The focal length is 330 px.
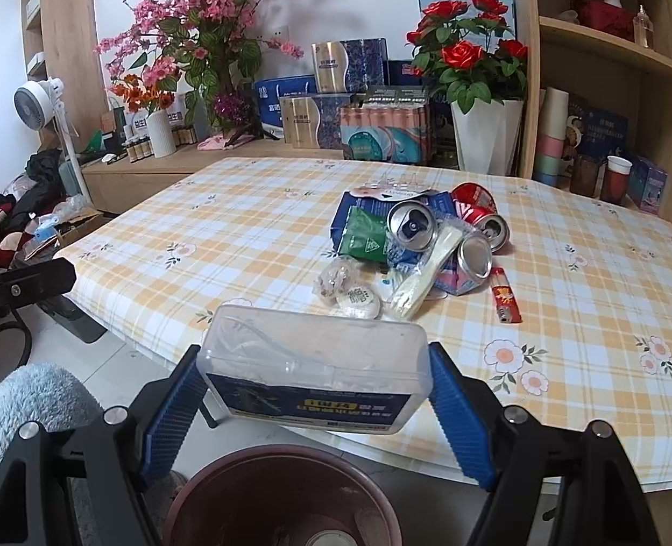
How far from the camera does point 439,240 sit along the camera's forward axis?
32.5 cm

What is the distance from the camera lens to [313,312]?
1.068 feet

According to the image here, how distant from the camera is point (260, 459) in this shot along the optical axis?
0.348 meters

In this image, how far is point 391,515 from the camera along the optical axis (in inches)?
10.90

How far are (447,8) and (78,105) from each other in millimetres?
2034

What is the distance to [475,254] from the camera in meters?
0.328

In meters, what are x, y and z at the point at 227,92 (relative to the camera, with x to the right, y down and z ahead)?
(-0.391, -0.664, 1.045)

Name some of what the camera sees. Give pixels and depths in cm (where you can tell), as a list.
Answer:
- clear plastic box [316, 366]
- brown bin [283, 527]: 44.8 cm

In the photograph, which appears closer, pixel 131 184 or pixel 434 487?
pixel 434 487

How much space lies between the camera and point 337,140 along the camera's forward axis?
904 millimetres

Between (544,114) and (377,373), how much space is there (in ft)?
2.308

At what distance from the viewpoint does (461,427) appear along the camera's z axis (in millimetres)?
81

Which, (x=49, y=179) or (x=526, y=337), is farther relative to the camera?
(x=49, y=179)

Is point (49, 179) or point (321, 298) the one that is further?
point (49, 179)

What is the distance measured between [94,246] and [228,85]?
2.798 feet

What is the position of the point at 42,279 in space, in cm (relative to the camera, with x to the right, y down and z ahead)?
(-14.3, 0.5, 11.5)

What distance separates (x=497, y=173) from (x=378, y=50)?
45.2 centimetres

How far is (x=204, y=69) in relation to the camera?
95.9cm
